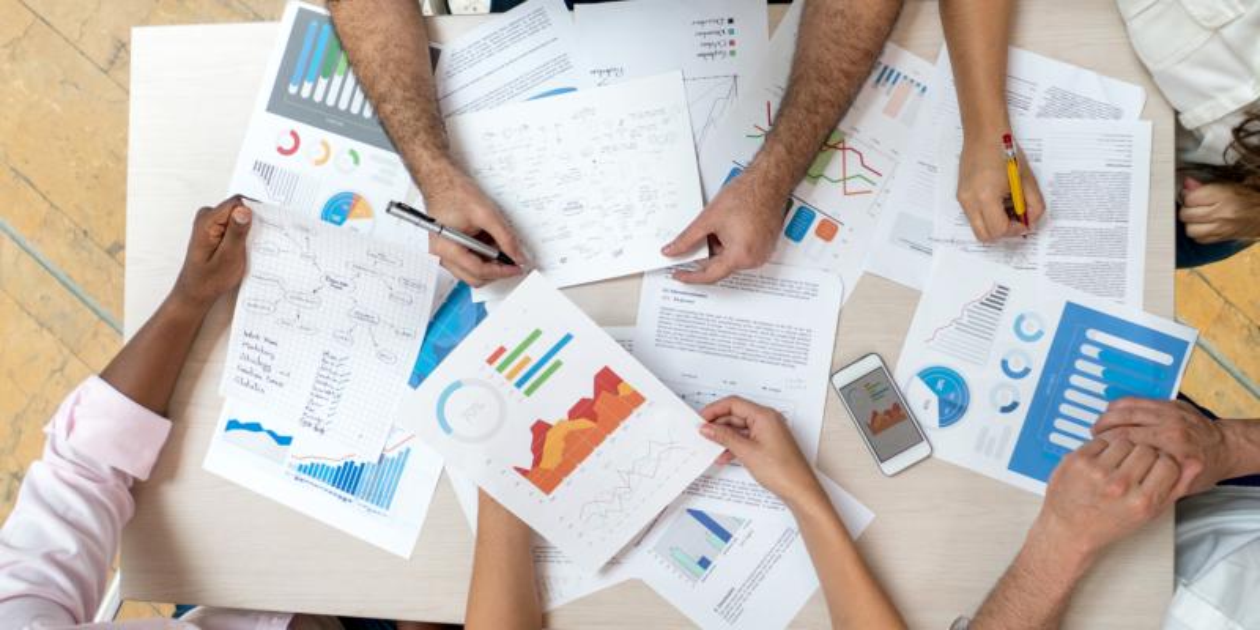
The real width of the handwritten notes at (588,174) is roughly 0.2 m.
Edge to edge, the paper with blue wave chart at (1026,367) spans 0.2 m.
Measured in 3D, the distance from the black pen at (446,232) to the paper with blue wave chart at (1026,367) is 0.6 m.
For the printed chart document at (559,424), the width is 0.2 m.
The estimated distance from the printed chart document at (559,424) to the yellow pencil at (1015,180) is 0.5 m.
